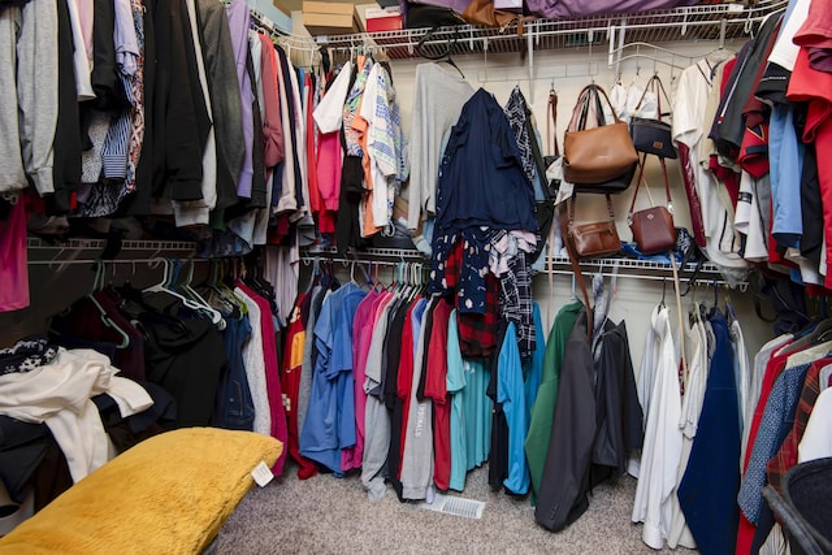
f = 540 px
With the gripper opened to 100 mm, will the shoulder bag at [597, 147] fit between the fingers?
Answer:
nope
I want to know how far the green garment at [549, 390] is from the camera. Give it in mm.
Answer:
2030 mm
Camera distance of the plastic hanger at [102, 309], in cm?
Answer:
172.7 cm
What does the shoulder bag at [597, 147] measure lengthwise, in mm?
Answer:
383 mm
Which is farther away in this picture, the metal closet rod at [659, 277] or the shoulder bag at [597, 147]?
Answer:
the metal closet rod
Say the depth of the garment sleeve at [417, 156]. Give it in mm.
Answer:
2137 mm
